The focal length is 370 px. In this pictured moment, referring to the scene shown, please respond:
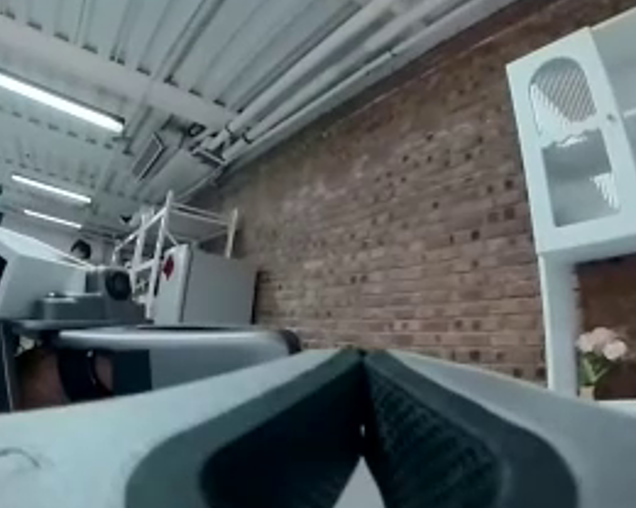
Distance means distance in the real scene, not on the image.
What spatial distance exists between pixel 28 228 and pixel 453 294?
6972 millimetres

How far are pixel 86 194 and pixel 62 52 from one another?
3.578 meters

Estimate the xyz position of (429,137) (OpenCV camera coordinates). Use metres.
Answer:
(0.575, -0.591, 1.794)

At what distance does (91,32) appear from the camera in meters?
2.556

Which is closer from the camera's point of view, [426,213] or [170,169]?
[426,213]

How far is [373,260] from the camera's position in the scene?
200.0 centimetres

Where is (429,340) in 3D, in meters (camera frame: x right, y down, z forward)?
(0.479, 0.395, 1.618)

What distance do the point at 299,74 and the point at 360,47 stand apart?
1.495 ft

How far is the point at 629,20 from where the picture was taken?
2.437 feet

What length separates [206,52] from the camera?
8.908 ft

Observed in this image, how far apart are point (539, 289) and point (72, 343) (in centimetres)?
139.7

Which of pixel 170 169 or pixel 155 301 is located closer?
pixel 155 301

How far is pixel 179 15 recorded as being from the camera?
231.9 centimetres

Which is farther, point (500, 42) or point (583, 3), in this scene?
point (500, 42)

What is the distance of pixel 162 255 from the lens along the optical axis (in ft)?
10.046

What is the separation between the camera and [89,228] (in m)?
6.029

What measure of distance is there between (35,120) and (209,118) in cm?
277.9

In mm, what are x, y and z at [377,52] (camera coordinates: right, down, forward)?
(339, -1184, 1951)

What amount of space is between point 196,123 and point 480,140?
327.6 centimetres

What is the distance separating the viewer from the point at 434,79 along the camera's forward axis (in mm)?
1818

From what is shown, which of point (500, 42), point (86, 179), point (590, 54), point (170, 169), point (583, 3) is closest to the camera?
point (590, 54)

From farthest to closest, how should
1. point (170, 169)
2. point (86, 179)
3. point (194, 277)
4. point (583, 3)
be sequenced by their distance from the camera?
point (86, 179) > point (170, 169) > point (194, 277) > point (583, 3)

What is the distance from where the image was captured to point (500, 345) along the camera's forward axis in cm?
133.2
